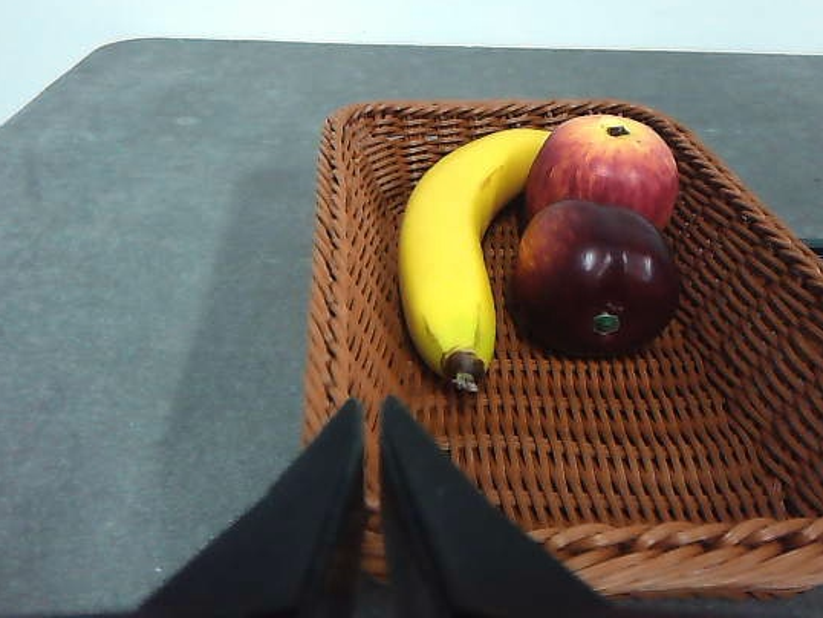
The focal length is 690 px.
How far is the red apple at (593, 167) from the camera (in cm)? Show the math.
Real size ≈ 6.6 cm
Edge pixels: (534, 162), (677, 174)
Size in the image = √((677 − 534)² + (174 − 162)²) = 144 px
Depth = focal length × real size / size in the image = 690 × 6.6 / 144 = 31.6 cm
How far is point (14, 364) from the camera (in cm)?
29.6
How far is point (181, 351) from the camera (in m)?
0.307
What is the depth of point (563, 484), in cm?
24.1
